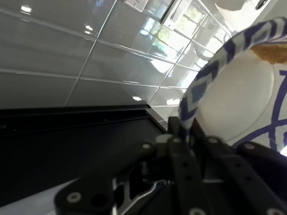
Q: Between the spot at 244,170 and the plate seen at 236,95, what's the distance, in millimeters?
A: 91 millimeters.
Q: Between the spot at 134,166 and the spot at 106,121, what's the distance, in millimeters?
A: 552 millimeters.
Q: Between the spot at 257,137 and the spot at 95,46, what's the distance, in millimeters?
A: 411 millimeters.
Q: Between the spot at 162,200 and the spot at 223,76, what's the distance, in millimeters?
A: 111 millimeters.
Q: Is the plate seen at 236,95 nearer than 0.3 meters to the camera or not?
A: Yes.
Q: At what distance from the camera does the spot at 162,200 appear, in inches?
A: 3.3 inches.
